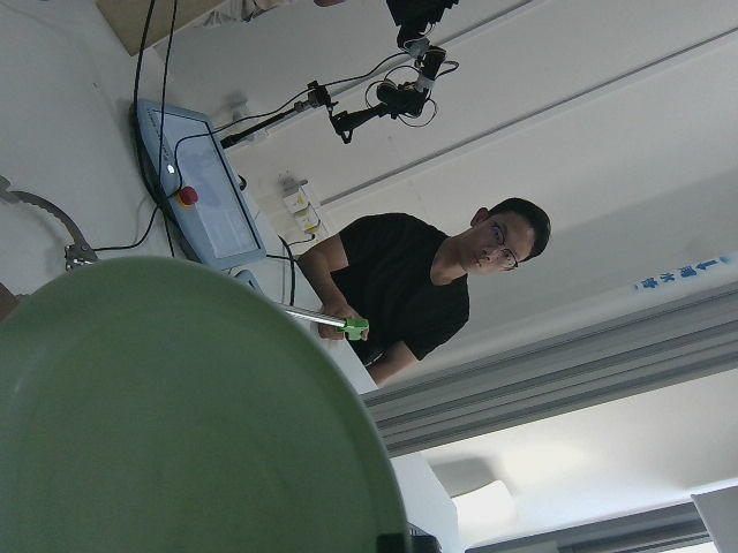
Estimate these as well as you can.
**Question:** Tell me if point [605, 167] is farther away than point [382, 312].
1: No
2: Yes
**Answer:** 2: Yes

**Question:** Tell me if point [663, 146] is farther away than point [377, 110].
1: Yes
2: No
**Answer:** 1: Yes

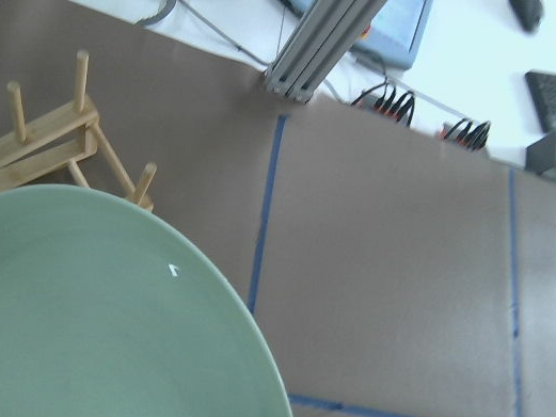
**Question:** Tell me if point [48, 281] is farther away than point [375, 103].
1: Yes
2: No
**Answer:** 2: No

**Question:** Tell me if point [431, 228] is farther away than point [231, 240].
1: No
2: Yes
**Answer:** 2: Yes

